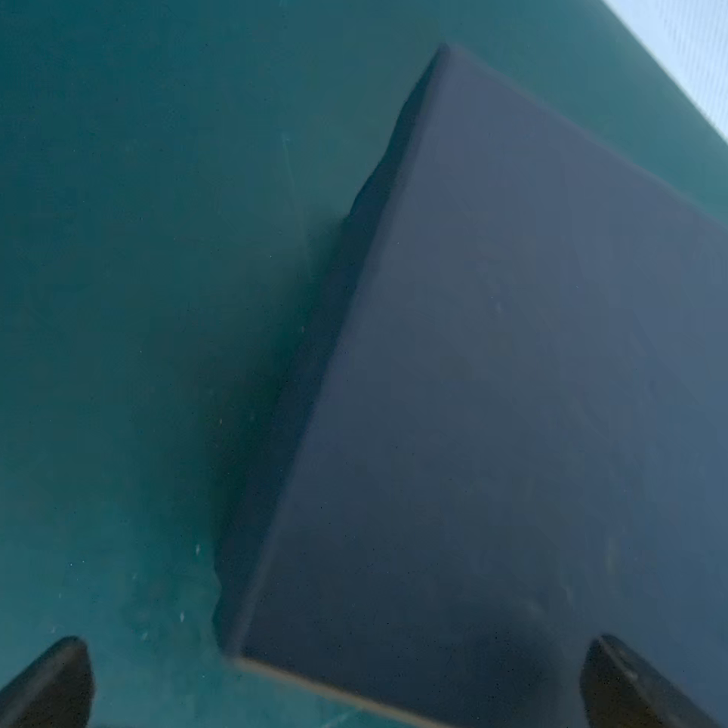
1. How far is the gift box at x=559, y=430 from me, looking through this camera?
It's about 10.8 cm away.
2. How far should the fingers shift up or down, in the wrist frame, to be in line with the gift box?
Jog 3.2 cm up.
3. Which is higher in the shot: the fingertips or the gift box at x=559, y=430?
The gift box at x=559, y=430 is higher in the shot.
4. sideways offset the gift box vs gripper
It's 4.7 cm to the right.
